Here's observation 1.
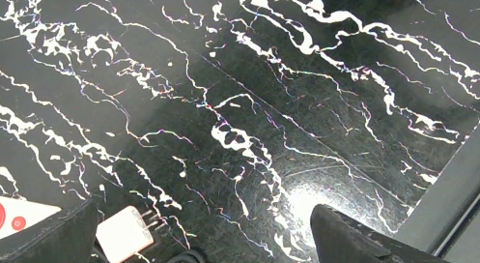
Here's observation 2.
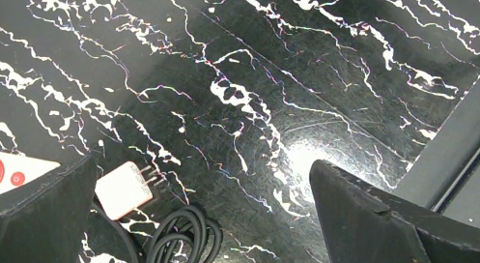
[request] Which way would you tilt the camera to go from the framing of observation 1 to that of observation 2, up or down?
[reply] down
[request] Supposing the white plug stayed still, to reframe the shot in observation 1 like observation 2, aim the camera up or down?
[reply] down
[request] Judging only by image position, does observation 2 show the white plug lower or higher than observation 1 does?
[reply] higher
